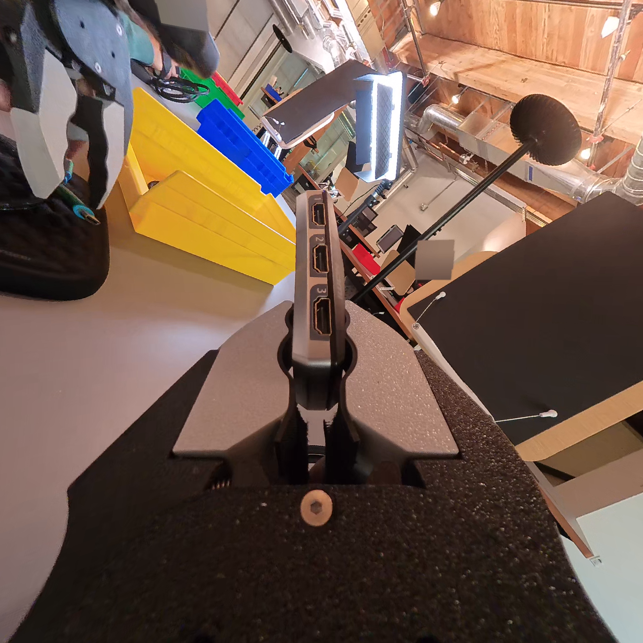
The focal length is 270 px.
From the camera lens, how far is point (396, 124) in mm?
808

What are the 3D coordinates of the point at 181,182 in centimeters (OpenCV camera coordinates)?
(-15.7, -15.6, 30.1)

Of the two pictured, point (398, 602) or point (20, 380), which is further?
point (20, 380)

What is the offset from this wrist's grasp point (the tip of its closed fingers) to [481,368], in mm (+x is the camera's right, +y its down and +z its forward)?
(273, 88, 314)

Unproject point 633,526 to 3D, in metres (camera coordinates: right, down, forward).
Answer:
(3.381, 2.227, 2.924)

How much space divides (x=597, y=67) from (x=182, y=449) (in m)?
4.36

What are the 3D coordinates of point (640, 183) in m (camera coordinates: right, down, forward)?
(2.449, -1.062, 2.069)

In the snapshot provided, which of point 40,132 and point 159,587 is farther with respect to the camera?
point 40,132

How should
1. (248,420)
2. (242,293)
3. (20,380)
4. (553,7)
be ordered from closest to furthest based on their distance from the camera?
(248,420) → (20,380) → (242,293) → (553,7)

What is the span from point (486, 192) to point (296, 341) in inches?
235.55

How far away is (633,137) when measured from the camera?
2336 millimetres

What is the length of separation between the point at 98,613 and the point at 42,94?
28.0 centimetres

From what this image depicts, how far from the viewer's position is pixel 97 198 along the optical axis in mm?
249

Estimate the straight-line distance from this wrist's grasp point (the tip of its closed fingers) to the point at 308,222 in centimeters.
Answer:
4.4

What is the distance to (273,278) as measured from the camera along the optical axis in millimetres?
527

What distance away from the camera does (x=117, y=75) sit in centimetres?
22.5

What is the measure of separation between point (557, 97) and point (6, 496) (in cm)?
431.9

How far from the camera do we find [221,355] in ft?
0.30

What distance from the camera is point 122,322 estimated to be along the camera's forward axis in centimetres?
23.8

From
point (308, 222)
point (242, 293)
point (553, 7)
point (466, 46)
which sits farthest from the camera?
point (466, 46)

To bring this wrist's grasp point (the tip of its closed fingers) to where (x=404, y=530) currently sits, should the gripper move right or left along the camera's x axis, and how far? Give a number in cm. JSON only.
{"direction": "right", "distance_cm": 1.6}

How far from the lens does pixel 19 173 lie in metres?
0.23

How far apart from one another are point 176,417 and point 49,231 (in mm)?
254

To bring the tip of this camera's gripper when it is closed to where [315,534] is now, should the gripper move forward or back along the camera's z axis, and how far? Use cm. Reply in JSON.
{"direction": "back", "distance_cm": 9.8}

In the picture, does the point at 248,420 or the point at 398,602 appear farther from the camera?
the point at 248,420

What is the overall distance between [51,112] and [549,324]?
2.108 ft

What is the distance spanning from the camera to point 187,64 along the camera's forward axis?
201mm
